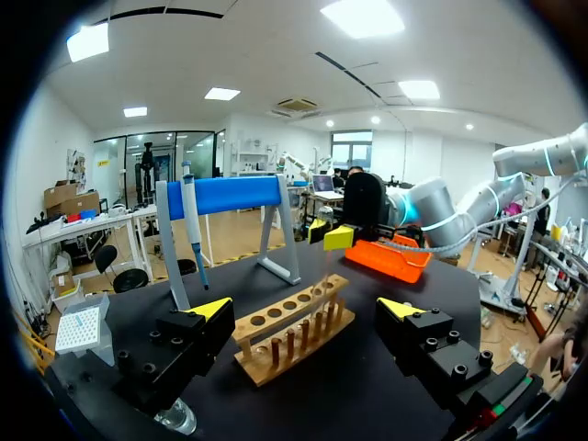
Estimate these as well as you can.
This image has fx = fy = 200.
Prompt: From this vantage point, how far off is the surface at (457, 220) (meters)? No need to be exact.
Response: About 0.33 meters.

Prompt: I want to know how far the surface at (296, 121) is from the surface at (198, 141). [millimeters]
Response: It's about 2944 millimeters.

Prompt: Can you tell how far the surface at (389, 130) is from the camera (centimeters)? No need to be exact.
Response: It's about 461 centimeters away.

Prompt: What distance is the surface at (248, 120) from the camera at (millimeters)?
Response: I'd estimate 4298 millimeters.

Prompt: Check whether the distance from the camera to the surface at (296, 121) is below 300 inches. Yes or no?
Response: yes

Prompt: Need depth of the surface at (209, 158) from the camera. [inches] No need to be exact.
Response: Roughly 205 inches from the viewpoint.

